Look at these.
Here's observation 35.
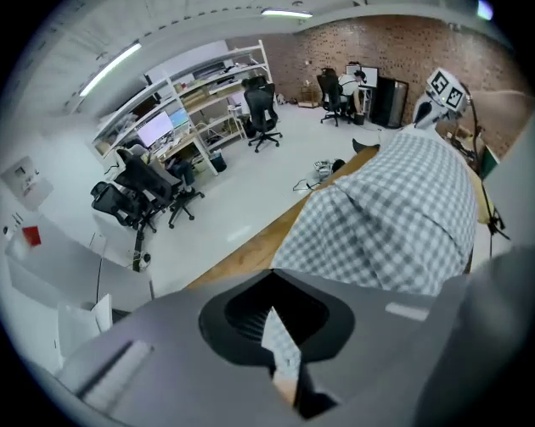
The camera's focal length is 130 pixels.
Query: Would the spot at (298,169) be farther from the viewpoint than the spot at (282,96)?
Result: no
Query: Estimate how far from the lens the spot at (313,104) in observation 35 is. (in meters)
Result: about 2.57 meters
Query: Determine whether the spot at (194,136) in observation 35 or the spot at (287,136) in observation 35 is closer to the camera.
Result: the spot at (194,136) in observation 35
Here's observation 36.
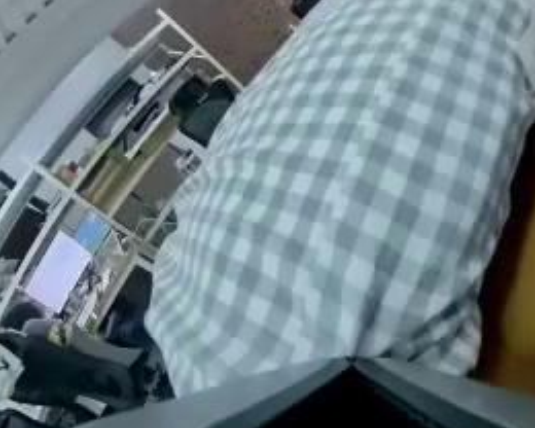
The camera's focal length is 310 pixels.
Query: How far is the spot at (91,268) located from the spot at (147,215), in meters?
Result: about 0.78 meters
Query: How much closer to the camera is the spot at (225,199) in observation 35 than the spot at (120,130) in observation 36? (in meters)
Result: 1.11 meters
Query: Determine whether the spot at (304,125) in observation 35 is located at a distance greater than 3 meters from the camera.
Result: no
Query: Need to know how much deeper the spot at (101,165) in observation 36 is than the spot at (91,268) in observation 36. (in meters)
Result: about 0.34 meters
